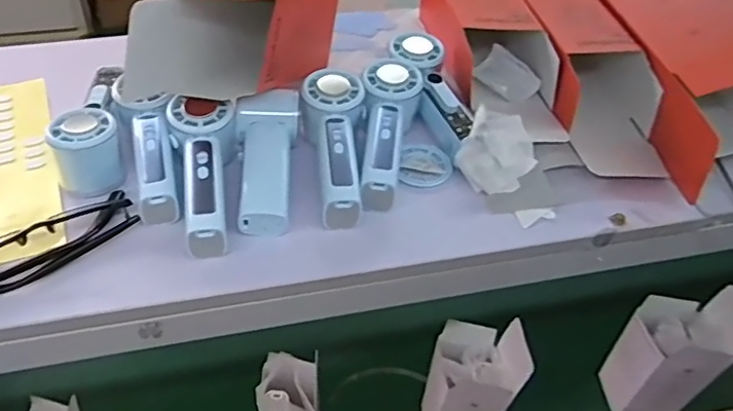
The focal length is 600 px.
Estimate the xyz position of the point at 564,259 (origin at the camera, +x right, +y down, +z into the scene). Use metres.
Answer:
(0.168, 0.044, 0.549)

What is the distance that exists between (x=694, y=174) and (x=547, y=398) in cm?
50.5

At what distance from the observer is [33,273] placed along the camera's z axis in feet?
1.430

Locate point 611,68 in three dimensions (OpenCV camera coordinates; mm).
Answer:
(246, -142, 639)

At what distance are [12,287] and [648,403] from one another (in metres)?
0.809

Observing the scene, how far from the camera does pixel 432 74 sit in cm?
58.7

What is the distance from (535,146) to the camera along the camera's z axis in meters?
0.576

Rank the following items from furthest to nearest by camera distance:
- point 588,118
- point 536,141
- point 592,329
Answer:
1. point 592,329
2. point 588,118
3. point 536,141

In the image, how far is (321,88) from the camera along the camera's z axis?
543 millimetres

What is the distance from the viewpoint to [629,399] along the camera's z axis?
0.898 m

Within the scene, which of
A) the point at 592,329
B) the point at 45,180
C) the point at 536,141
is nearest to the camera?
the point at 45,180

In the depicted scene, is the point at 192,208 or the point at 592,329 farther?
the point at 592,329

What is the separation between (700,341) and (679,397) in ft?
0.293

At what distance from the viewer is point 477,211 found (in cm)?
53.7

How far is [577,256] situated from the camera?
1.791 feet

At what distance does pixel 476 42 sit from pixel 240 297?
388 millimetres

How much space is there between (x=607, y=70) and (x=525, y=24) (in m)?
0.110

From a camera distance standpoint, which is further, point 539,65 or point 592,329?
point 592,329

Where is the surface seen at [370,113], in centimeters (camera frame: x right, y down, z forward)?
(0.2, -8.7, 56.0)

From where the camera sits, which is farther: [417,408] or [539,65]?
[417,408]

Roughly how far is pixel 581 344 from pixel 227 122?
706 mm

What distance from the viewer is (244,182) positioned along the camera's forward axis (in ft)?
1.644

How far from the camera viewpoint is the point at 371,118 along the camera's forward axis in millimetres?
555
